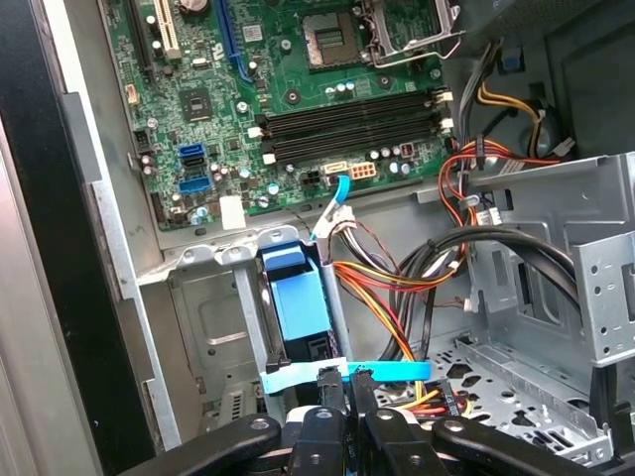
- Where along the depth axis is the green motherboard located at <288, 89>, counting from the camera, in millimetres?
= 305
- Which of pixel <391, 135> and the blue-framed grey-black disk located at <301, 308> is at the greater distance from the camera?
= pixel <391, 135>
- Say whether pixel <310, 344> is located less than 73 mm from the camera that shot this. (Y/N)
= N.
- As seen in the photo, which lies farther from the camera: pixel <531, 425> or pixel <275, 90>?
= pixel <275, 90>
